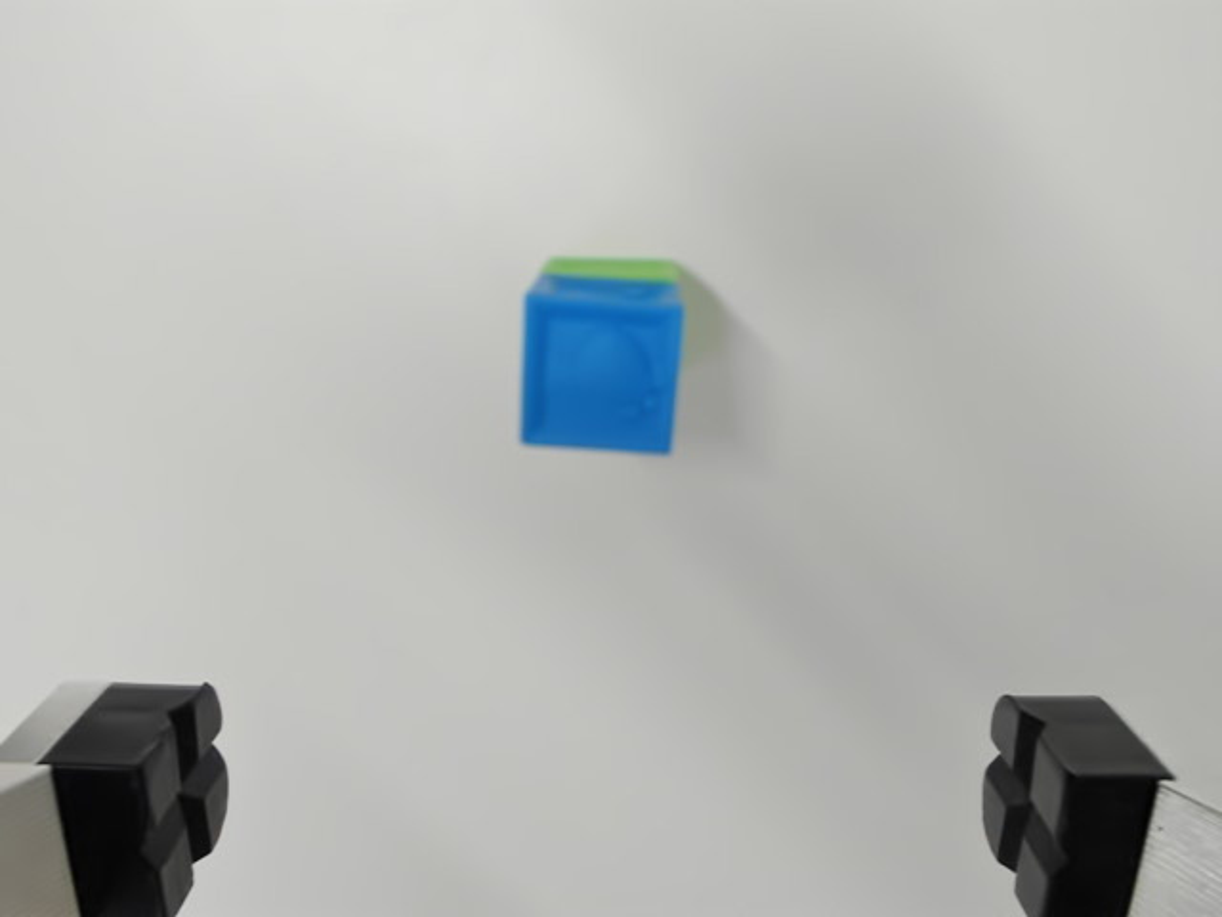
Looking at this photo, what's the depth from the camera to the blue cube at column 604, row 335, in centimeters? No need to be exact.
around 33 cm
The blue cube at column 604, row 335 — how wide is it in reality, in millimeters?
around 53 mm
